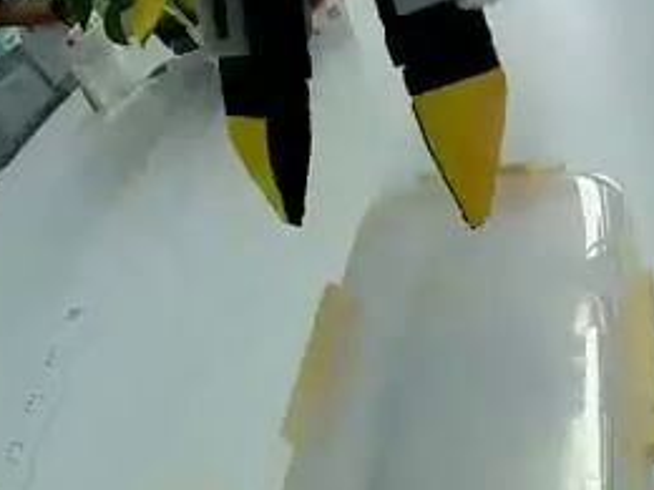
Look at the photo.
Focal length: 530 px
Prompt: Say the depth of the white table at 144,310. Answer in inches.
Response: Looks like 14.6 in.

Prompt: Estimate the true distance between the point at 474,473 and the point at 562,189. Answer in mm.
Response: About 107 mm.

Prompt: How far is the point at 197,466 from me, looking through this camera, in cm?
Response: That's 25.8 cm.

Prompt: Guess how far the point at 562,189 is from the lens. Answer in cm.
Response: The depth is 17.9 cm.

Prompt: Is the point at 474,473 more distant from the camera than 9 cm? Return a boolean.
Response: true

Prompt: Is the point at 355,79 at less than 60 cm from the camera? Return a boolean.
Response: true

